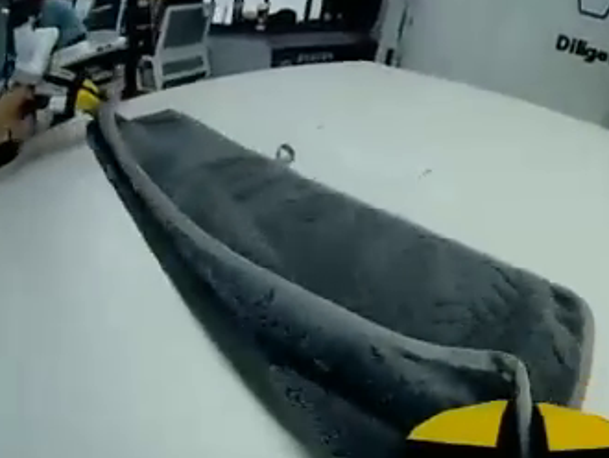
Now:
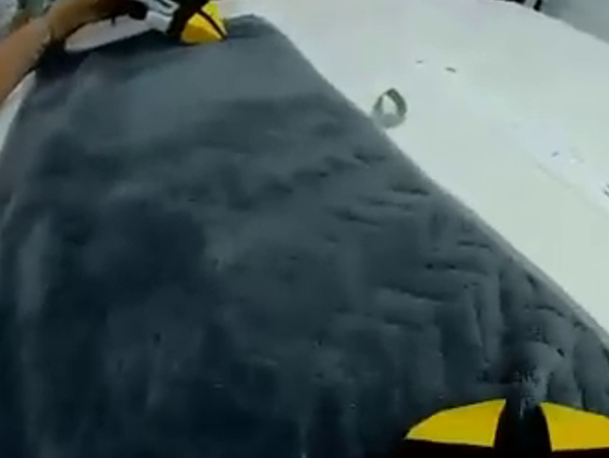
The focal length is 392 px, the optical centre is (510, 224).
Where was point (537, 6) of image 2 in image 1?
[389, 58]
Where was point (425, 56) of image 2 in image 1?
[300, 120]
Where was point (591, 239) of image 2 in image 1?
[408, 196]
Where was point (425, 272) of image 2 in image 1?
[321, 213]
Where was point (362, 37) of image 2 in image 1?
[255, 115]
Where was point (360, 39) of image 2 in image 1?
[254, 116]
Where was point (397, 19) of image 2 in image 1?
[274, 96]
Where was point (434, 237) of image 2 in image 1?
[323, 201]
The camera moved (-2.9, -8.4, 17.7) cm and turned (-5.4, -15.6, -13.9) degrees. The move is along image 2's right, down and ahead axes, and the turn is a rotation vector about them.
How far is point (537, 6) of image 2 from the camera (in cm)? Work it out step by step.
Match in image 1: (389, 58)
Lens distortion: too large to triangulate
Depth by eye ~ 224.1 cm
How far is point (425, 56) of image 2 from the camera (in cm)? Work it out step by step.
Match in image 1: (300, 120)
Lens distortion: too large to triangulate
Depth by eye ~ 38.7 cm
